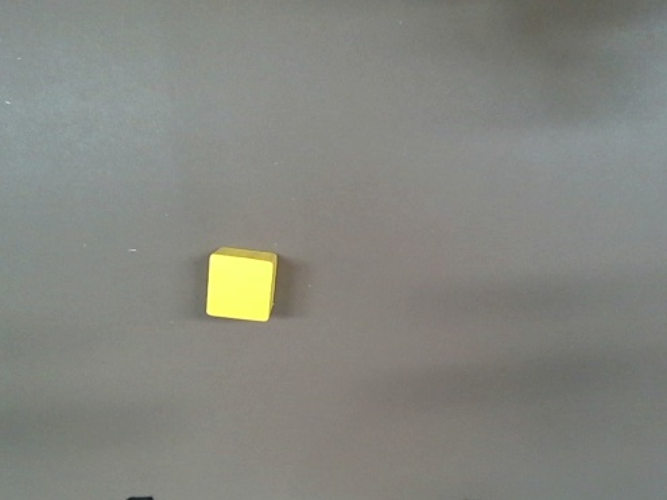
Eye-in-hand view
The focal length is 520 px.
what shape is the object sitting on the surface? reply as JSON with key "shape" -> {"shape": "cube"}
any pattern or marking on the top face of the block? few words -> No, plain and unmarked
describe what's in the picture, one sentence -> A single yellow cube-shaped block sits on a plain grey-brown surface, seen from above, with soft shadows around it.
How wide is the block seen at (x=241, y=285), so I know how far to open the claw in meters? -> Around 0.054 meters across.
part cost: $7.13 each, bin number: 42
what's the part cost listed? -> $7.13 each
